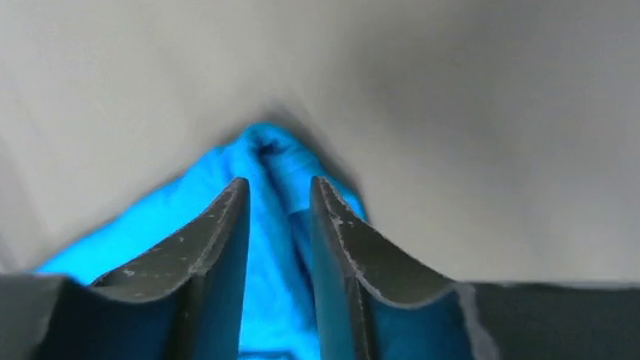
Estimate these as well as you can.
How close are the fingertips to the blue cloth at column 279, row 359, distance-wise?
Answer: 4.4 inches
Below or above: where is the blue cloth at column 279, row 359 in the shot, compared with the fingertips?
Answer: below
